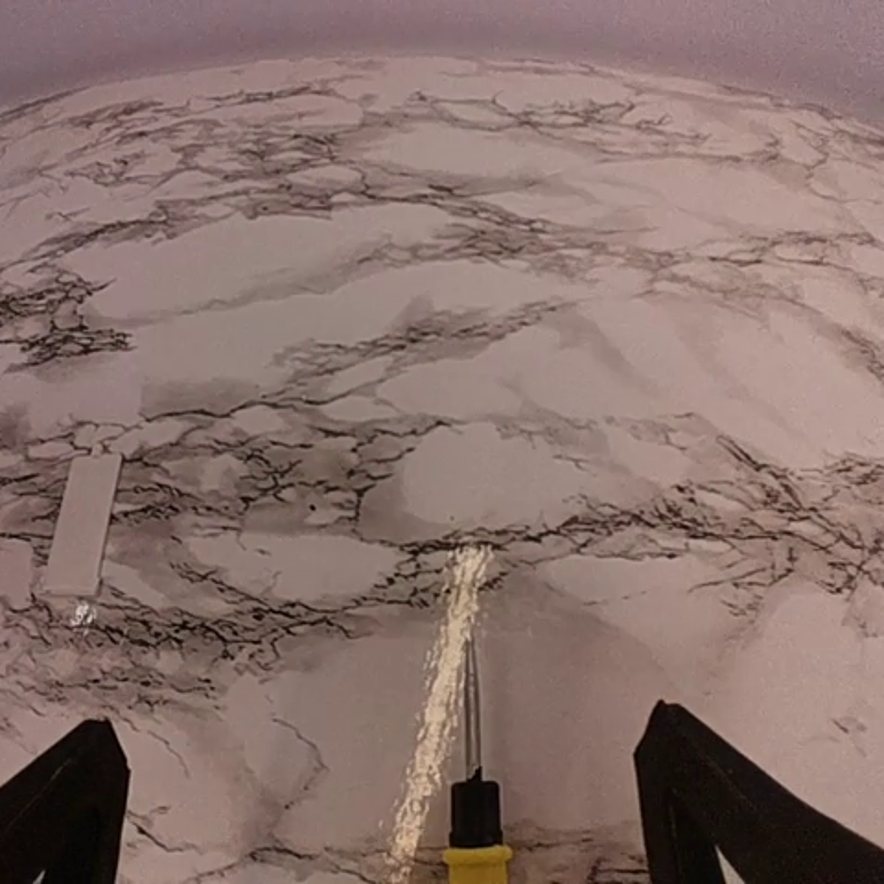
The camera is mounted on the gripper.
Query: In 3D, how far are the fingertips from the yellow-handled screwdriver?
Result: approx. 7.5 cm
